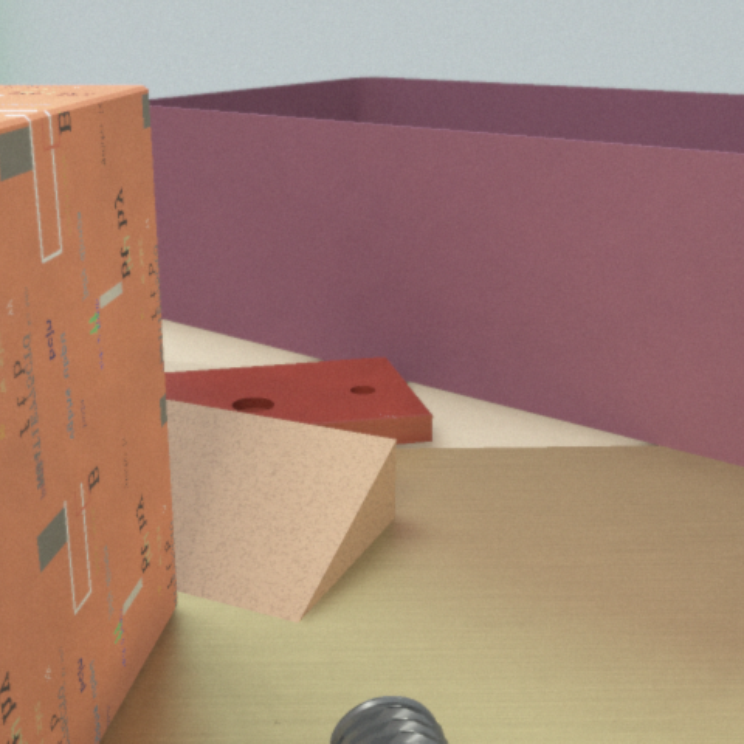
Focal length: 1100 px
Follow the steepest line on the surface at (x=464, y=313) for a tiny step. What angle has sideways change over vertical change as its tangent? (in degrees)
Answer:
0 deg
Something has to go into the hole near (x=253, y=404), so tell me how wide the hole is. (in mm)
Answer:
15 mm
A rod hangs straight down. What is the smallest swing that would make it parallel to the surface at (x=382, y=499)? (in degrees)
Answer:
0 deg
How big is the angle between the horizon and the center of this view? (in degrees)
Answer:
19 deg
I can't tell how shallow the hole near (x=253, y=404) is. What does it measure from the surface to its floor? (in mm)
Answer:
4 mm
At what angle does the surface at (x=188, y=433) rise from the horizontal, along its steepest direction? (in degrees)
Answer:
21 deg
